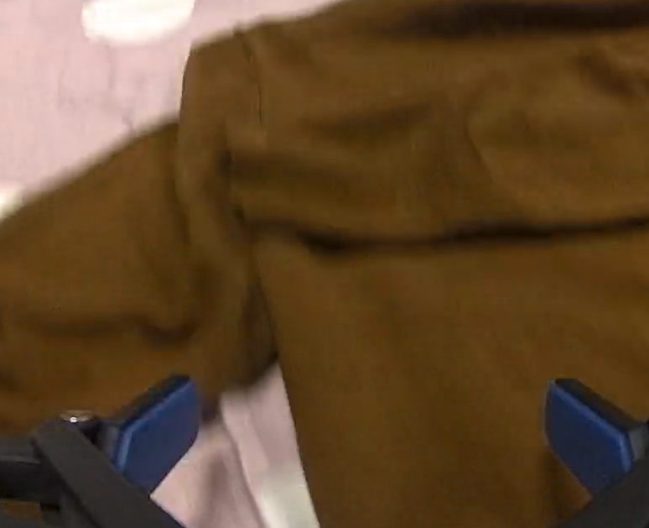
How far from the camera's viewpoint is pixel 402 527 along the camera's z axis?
141mm

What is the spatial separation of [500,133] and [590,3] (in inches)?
4.45

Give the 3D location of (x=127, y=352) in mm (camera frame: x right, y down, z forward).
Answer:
(-59, 27, 179)

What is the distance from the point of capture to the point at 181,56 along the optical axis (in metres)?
0.282

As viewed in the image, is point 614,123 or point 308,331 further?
point 614,123

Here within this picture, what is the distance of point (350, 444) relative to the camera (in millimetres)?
154

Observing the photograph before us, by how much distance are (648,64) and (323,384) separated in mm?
215

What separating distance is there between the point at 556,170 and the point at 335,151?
0.270 ft

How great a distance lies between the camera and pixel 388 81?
0.248 metres

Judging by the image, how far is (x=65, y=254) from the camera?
0.642 ft

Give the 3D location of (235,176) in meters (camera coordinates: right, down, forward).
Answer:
(-0.031, -0.030, 0.213)

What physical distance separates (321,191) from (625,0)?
20.1 centimetres

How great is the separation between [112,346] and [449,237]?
11.3cm

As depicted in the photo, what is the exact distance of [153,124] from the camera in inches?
9.41

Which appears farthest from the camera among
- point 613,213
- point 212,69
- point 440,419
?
point 212,69

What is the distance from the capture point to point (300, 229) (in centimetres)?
20.2

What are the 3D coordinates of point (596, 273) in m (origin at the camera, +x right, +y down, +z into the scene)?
(0.089, 0.004, 0.192)

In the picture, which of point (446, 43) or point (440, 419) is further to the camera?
point (446, 43)

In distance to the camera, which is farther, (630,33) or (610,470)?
(630,33)

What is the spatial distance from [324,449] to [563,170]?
0.448 ft

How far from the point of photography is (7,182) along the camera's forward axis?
0.227 meters

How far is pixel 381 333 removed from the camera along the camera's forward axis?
0.586 feet

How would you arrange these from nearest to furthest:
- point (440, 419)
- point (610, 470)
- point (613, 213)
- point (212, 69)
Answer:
1. point (610, 470)
2. point (440, 419)
3. point (613, 213)
4. point (212, 69)
